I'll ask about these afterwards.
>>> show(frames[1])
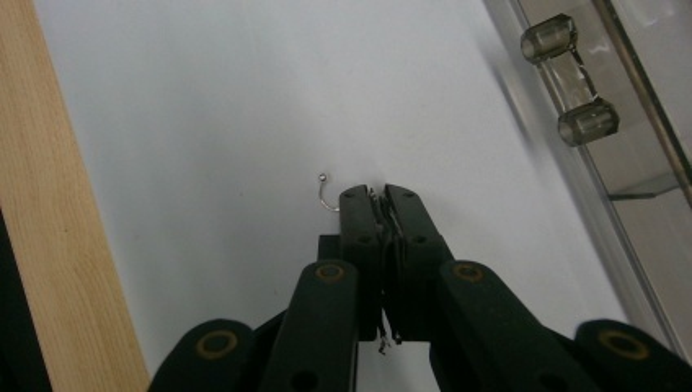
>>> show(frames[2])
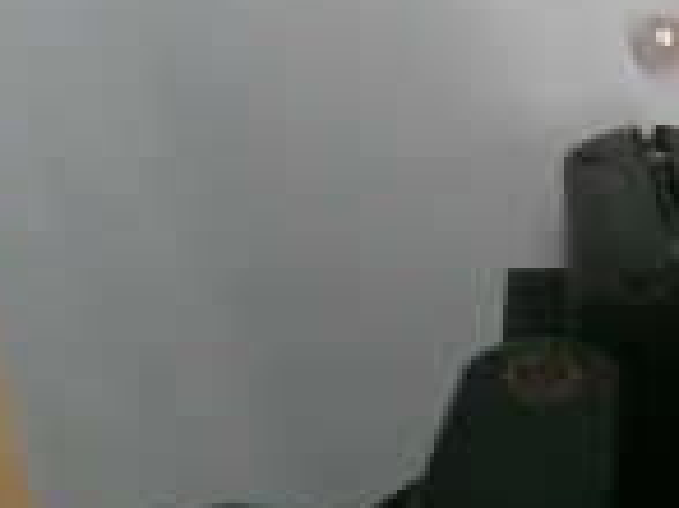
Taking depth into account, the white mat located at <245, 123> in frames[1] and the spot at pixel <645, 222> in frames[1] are 13 cm apart.
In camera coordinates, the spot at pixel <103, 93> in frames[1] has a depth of 12 cm.
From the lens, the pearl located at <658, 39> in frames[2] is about 11 cm away.
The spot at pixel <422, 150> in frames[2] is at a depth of 12 cm.
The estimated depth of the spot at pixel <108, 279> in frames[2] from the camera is 13 cm.
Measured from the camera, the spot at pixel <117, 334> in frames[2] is 13 cm away.
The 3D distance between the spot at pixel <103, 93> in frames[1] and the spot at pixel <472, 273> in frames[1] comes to 13 cm.
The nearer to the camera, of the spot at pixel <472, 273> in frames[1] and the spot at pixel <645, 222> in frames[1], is the spot at pixel <472, 273> in frames[1].
